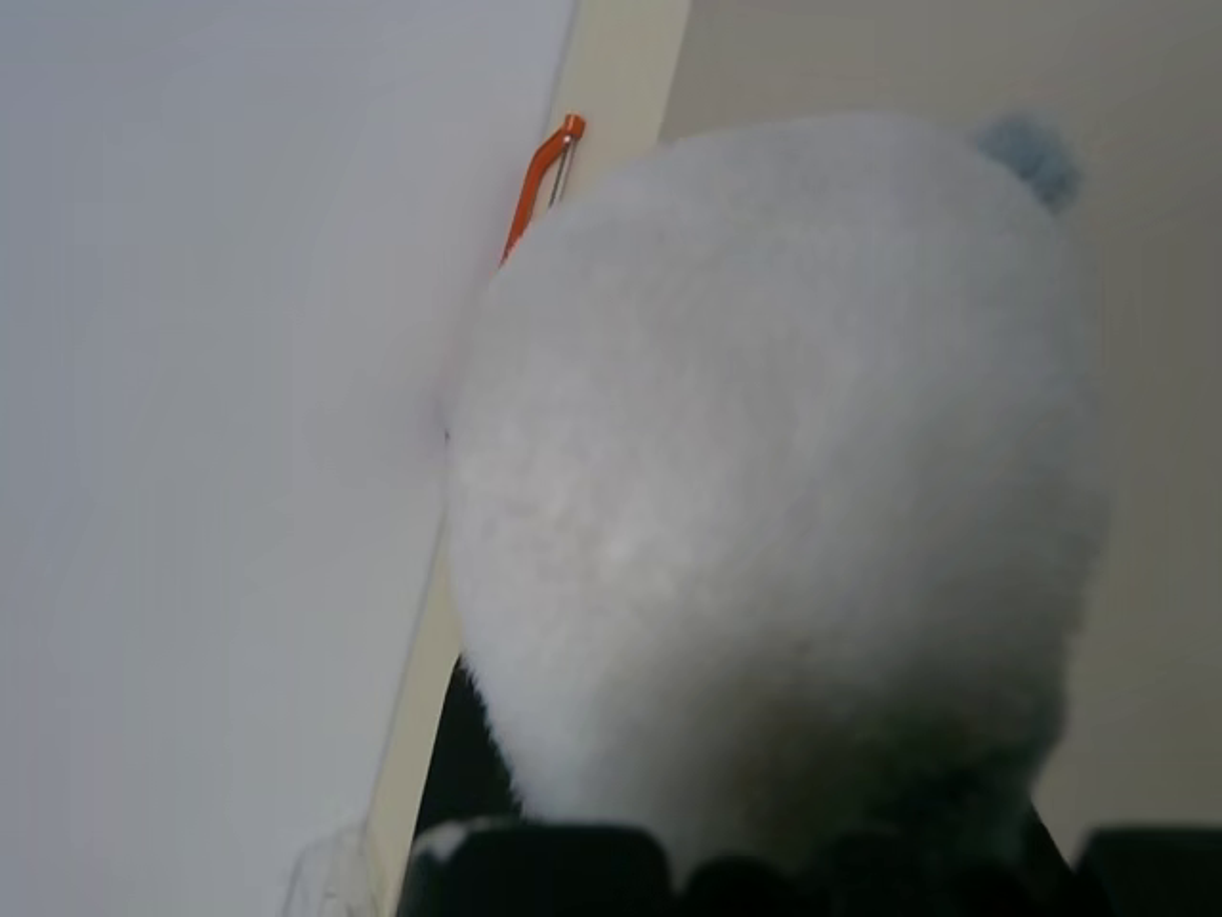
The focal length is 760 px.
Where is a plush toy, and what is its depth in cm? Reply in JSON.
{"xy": [766, 480], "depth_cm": 8.7}
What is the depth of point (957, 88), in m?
0.21
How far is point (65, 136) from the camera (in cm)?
38.2
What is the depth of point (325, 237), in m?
0.46
